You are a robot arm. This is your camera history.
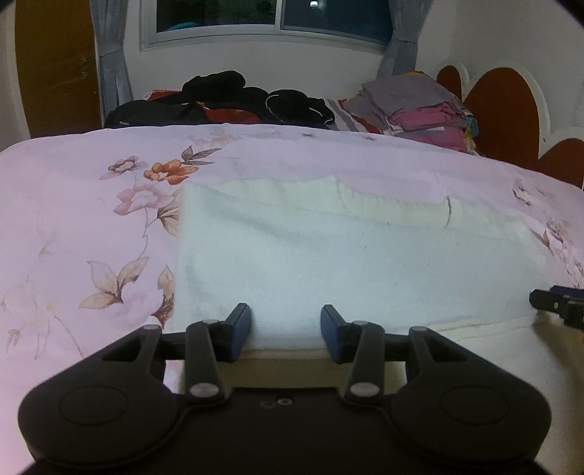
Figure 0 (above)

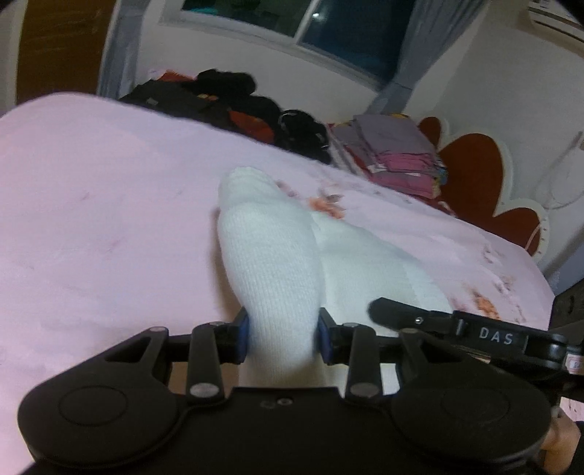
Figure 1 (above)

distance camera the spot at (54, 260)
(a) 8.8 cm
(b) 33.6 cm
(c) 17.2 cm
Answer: c
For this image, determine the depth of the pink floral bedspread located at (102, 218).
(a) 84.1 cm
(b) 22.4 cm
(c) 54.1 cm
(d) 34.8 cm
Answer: b
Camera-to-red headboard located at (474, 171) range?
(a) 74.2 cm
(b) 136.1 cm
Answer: b
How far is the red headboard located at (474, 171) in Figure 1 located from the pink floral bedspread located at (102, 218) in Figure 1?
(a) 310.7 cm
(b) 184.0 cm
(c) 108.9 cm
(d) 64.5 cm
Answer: b
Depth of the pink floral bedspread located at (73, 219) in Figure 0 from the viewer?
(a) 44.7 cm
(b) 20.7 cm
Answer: b
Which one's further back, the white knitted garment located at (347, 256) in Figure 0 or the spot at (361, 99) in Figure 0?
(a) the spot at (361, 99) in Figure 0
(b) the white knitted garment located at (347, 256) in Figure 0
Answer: a
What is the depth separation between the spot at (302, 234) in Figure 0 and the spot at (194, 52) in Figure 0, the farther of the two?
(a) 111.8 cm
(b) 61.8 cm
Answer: a
